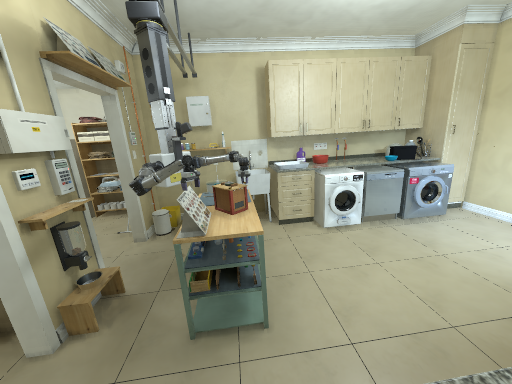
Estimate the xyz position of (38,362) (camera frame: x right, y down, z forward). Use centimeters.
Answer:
(-152.6, 119.6, 146.8)

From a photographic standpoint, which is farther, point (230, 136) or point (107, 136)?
point (107, 136)

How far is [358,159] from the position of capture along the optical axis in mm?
3908

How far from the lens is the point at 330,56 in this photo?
3614 millimetres

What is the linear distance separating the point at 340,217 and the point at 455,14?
127.45 inches

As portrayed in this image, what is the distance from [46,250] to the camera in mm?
1558

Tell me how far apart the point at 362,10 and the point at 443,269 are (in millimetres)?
3232

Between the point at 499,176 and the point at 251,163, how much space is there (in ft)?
12.60

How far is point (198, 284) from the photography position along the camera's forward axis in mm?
1517

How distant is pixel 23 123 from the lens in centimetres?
137.0

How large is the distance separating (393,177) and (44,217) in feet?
12.93

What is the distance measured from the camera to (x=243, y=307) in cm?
176.9

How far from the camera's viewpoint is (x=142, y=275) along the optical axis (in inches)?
93.37

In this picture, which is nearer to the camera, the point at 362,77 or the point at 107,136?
the point at 362,77

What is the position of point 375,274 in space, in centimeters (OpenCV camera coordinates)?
(122.5, 84.6, 214.5)

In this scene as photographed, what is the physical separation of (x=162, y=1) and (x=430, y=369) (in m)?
3.85

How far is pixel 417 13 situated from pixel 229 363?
4527 millimetres

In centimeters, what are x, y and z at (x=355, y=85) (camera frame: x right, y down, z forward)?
(162.7, -174.2, 342.1)

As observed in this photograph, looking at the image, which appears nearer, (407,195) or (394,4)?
(394,4)

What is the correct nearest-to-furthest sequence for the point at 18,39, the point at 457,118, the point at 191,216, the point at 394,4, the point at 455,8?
the point at 191,216 < the point at 18,39 < the point at 394,4 < the point at 455,8 < the point at 457,118

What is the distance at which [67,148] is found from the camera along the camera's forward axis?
171.8 cm

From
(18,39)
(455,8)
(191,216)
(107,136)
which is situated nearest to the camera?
(191,216)

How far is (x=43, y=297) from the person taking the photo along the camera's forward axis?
4.930 ft
